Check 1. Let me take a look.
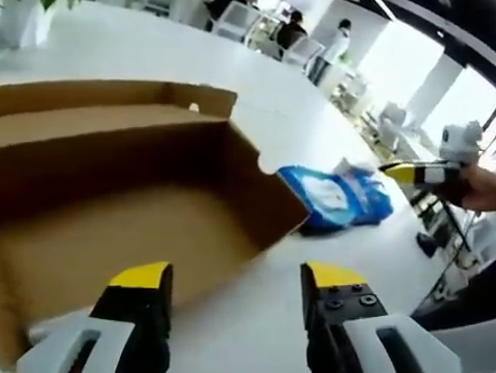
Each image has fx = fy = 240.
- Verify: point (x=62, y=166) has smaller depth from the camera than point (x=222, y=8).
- yes
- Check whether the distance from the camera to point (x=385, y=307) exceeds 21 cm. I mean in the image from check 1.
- yes
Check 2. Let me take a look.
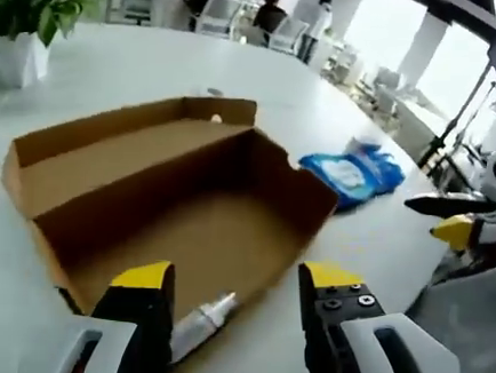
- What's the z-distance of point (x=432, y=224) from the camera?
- 50.1 cm
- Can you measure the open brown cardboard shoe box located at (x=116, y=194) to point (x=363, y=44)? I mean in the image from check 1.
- 627.1 cm
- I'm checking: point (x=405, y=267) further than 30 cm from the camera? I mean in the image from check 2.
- yes
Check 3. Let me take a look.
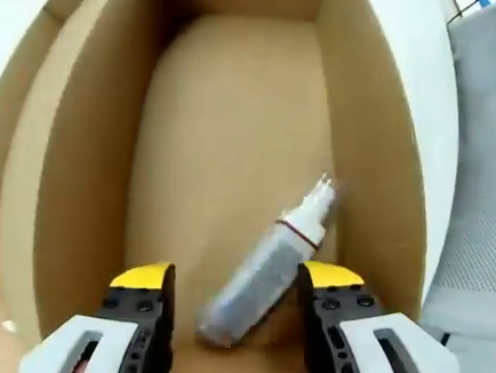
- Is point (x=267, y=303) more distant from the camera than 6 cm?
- yes
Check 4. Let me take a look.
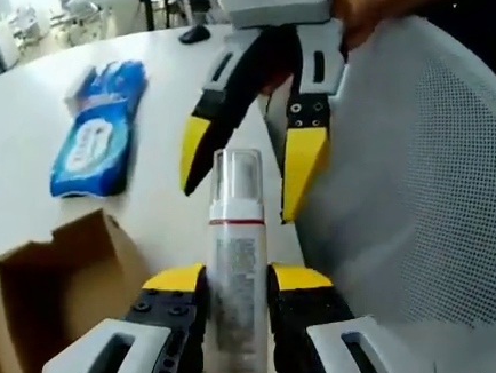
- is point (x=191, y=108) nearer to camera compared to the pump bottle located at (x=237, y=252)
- no
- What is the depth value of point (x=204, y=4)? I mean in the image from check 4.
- 166.4 cm
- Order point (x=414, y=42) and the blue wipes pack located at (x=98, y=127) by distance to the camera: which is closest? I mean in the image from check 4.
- point (x=414, y=42)
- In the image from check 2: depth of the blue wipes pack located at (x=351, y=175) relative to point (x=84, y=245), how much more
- 23.6 cm
